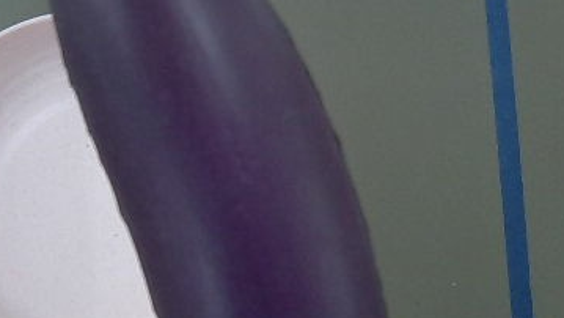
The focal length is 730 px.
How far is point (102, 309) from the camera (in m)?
0.39
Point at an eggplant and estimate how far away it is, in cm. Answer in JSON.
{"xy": [212, 133], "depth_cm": 9.7}
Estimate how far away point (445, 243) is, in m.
0.36
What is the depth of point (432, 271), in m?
0.36
